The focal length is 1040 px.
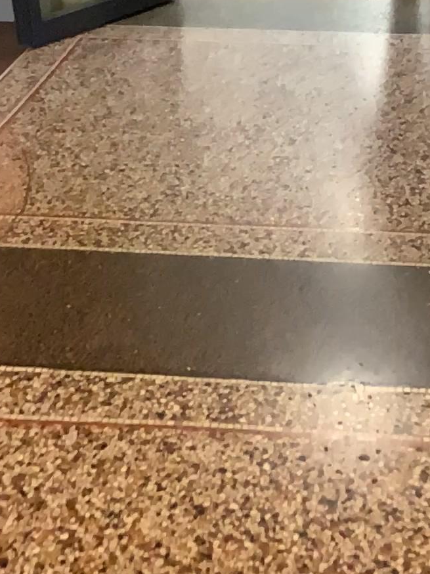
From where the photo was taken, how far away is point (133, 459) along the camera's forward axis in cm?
216

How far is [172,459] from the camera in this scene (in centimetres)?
216

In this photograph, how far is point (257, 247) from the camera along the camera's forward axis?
2900 millimetres

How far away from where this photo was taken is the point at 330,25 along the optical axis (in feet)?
14.8

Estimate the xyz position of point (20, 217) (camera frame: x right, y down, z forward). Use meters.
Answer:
(-0.57, -0.20, 3.11)

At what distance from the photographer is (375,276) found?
108 inches

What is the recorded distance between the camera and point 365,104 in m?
3.76

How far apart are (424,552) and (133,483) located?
1.93 feet

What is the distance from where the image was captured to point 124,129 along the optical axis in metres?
3.65

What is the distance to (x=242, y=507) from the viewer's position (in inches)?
79.7

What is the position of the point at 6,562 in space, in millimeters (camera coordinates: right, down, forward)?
(-378, 500, 1940)

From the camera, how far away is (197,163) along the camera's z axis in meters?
3.38

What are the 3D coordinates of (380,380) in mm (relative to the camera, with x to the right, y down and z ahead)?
(374, 212, 2347)
